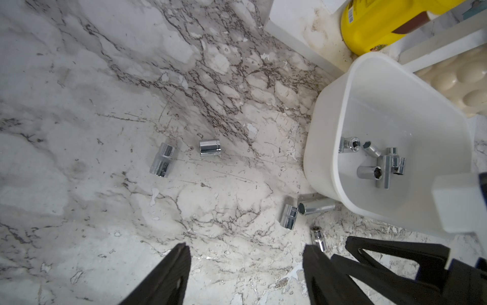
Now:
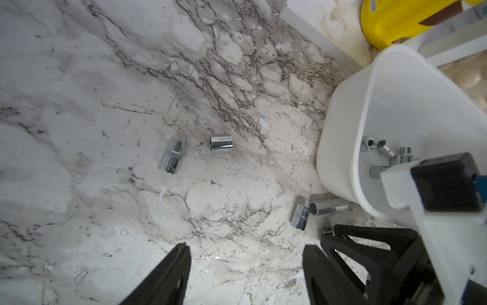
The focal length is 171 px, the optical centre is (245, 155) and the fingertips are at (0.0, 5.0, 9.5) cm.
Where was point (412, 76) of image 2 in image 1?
[389, 80]
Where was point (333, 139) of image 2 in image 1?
[317, 141]
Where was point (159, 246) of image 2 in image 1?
[152, 246]
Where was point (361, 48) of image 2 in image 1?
[343, 56]
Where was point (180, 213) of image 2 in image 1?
[172, 215]
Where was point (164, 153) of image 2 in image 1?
[155, 157]
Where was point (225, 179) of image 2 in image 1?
[215, 181]
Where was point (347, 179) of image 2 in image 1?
[329, 178]
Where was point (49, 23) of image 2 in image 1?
[50, 42]
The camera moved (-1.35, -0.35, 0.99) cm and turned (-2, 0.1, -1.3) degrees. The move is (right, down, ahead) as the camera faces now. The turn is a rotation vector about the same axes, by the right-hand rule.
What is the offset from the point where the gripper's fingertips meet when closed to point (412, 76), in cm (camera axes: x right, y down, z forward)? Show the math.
Same point in image 1: (389, 80)
Lens distortion: small
Corrected for the turn = (389, 80) rotated by (2, -0.1, 1.3) degrees = (393, 76)
Shift in x = 393 - 412 = -19 px
Pixels from centre = 393 - 245 = 148 px
Depth = (focal length * move right - pixels from centre * move ahead) / shift = (171 * (-1.35) - 148 * 0.99) / (-19) = (-230.85 - 146.52) / (-19) = -377.37 / (-19) = 19.9 cm
Right of the camera ~ 19.5 cm
Down from the camera ~ -8.7 cm
Offset = (right, down, depth) - fingertips = (19.5, -8.7, 19.9) - (0.0, 5.0, 9.5) = (19.5, -13.7, 10.4) cm
Between the fingers? no
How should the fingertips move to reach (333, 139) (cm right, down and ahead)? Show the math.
Same point in image 1: (317, 141)
Lens distortion: small
Corrected for the turn = (317, 141) rotated by (2, -0.1, 1.3) degrees = (317, 137)
Shift in x = 317 - 333 = -16 px
Pixels from centre = 317 - 245 = 72 px
Depth = (focal length * move right - pixels from centre * move ahead) / shift = (171 * (-1.35) - 72 * 0.99) / (-16) = (-230.85 - 71.28) / (-16) = -302.13 / (-16) = 18.9 cm
Right of the camera ~ 9.7 cm
Down from the camera ~ -1.6 cm
Offset = (right, down, depth) - fingertips = (9.7, -1.6, 18.9) - (0.0, 5.0, 9.5) = (9.7, -6.6, 9.4) cm
Between the fingers? no
